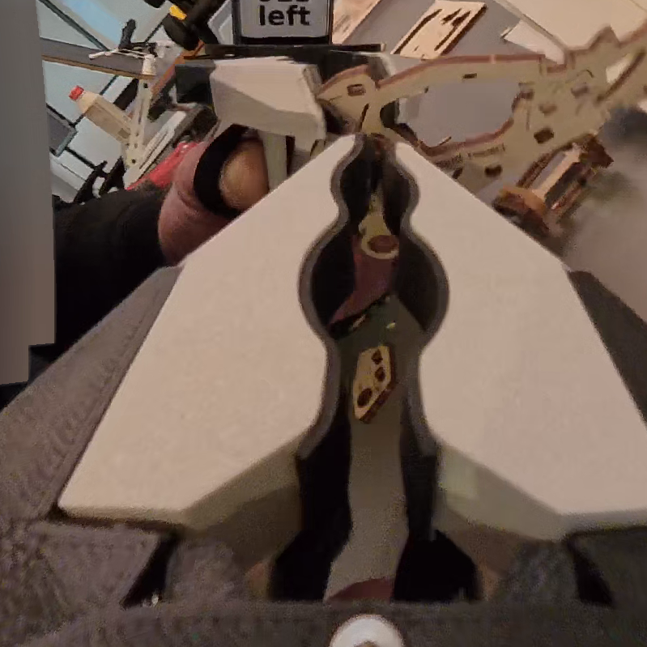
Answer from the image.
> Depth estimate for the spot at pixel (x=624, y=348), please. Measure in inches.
3.2 inches from the camera.
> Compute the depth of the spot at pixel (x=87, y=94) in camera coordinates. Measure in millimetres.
The spot at pixel (x=87, y=94) sits about 1560 millimetres away.
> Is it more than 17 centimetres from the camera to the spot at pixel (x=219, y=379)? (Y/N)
N
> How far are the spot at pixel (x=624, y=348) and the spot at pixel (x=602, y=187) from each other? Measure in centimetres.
Close to 15.5 centimetres.
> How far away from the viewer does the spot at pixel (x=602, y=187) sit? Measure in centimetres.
Close to 21.5 centimetres.
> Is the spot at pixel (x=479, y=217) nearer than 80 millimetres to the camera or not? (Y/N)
N
